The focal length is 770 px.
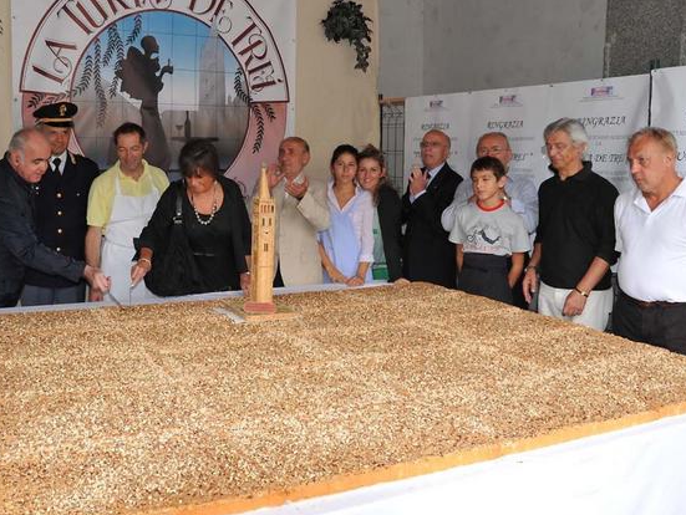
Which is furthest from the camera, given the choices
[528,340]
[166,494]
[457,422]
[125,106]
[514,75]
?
[514,75]

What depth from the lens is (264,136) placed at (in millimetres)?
4750

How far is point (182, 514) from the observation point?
1.06 m

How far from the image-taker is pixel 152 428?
4.39 feet

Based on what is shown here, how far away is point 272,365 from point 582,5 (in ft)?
13.9

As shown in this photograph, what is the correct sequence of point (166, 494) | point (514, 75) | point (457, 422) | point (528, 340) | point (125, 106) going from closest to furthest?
point (166, 494)
point (457, 422)
point (528, 340)
point (125, 106)
point (514, 75)

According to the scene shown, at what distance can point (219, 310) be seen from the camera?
2.40 metres

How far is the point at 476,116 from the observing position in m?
4.69

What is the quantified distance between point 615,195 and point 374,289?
105cm

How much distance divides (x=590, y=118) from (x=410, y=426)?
10.0ft

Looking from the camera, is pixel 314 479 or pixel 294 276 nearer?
pixel 314 479

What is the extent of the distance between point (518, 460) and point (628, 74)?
4.07 m

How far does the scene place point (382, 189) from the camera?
381 centimetres

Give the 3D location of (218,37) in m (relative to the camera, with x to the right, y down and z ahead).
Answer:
(-0.74, -1.31, 4.57)

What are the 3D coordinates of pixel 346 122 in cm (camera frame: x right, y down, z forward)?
(2, -88, 503)

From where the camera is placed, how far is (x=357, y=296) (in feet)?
8.82

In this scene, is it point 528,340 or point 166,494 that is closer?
point 166,494

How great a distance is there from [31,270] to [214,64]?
1885 mm

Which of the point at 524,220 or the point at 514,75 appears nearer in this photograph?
the point at 524,220

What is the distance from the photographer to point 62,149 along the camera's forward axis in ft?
11.2

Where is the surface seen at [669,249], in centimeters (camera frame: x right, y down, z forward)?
(109, -3, 261)

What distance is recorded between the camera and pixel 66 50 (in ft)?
13.6

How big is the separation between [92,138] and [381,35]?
9.43ft
